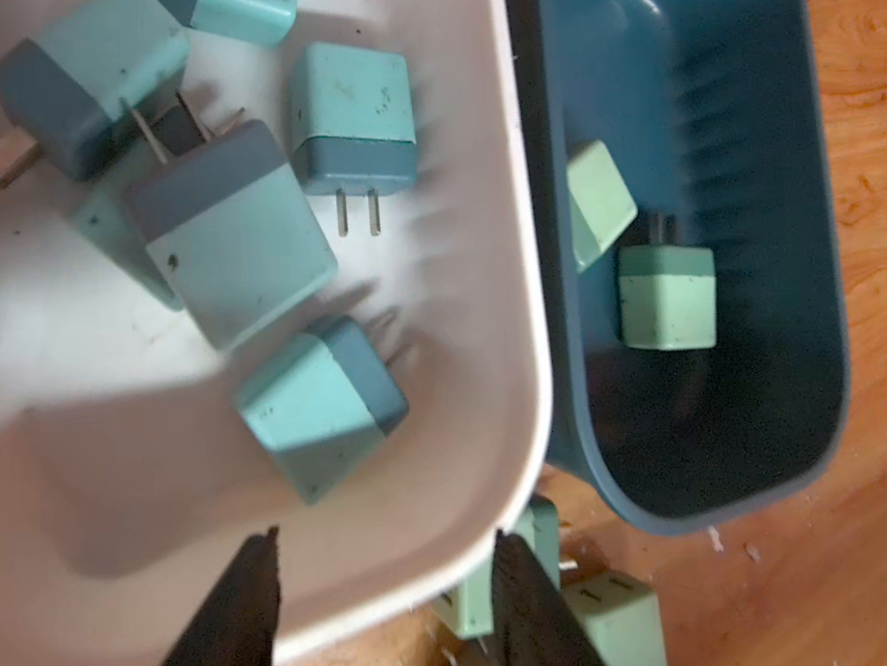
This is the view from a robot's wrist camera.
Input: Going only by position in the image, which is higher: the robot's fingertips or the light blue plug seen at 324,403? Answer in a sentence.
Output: In the image, the light blue plug seen at 324,403 appears higher than the robot's fingertips.
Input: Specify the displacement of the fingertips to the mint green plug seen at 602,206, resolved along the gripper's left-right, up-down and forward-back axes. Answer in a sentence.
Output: 10 centimetres right, 0 centimetres up and 15 centimetres forward to get there.
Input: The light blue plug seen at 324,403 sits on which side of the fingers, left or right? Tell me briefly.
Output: Left, no doubt.
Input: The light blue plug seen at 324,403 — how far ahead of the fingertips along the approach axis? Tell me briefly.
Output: Roughly 7 centimetres ahead of the tips.
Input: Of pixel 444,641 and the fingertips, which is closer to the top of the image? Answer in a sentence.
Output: The fingertips are closer to the top edge than pixel 444,641.
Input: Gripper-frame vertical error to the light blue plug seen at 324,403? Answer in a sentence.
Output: For the arm to point straight at the light blue plug seen at 324,403, its up/down shift in gripper coordinates is 3 centimetres down.
